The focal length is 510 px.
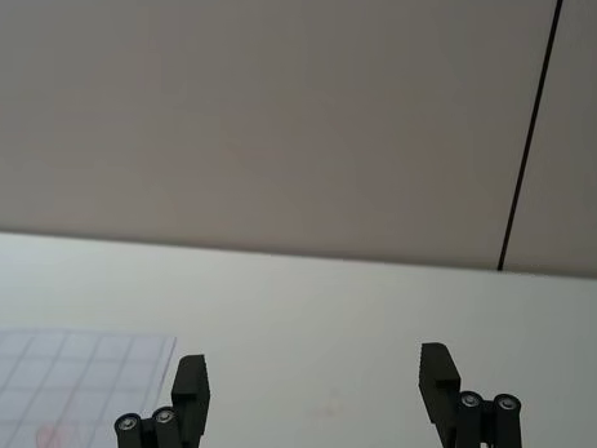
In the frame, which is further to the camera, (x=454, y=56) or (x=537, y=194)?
(x=537, y=194)

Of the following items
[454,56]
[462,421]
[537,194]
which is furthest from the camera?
[537,194]

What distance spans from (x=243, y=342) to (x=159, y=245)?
15.6cm

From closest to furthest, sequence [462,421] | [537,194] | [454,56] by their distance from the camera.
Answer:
1. [462,421]
2. [454,56]
3. [537,194]

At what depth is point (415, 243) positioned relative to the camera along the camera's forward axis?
48.9 centimetres

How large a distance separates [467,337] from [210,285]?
222 mm

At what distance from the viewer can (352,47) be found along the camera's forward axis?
41.0cm

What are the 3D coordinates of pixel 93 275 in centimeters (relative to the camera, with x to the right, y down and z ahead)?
(-18.5, 4.7, 45.6)

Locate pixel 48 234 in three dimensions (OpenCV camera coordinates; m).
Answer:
(-0.257, 0.011, 0.520)

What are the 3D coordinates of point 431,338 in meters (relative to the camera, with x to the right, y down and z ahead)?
(0.107, 0.092, 0.404)

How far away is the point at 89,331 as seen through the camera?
40.1cm

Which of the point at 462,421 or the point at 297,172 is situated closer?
the point at 462,421

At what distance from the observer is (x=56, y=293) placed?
43.5cm

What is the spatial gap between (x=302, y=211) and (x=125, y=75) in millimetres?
197

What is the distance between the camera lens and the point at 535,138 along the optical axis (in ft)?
1.402

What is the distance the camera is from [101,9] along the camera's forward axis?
1.364 ft

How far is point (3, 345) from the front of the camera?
1.265 feet

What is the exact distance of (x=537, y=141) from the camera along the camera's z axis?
429 millimetres

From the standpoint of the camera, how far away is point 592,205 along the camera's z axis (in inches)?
17.63

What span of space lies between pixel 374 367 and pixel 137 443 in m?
0.262

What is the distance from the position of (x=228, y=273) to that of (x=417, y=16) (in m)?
0.269

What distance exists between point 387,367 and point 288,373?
7.5cm
